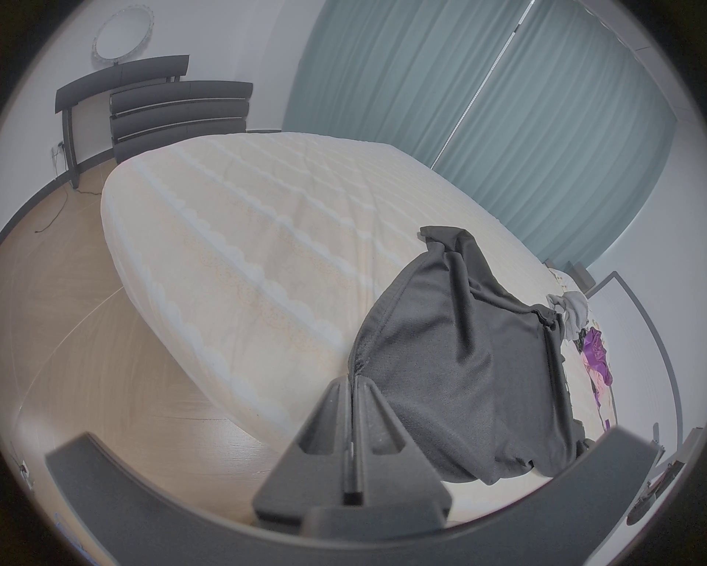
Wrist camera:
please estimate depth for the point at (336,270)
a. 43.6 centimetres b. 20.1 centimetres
b. 20.1 centimetres
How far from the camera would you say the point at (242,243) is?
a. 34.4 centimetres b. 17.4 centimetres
b. 17.4 centimetres
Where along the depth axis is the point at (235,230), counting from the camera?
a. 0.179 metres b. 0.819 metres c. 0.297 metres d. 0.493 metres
a. 0.179 metres
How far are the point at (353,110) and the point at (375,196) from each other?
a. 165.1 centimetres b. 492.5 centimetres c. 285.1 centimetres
a. 165.1 centimetres
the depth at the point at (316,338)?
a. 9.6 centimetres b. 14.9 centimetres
b. 14.9 centimetres
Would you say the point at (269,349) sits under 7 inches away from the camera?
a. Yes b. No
a. Yes
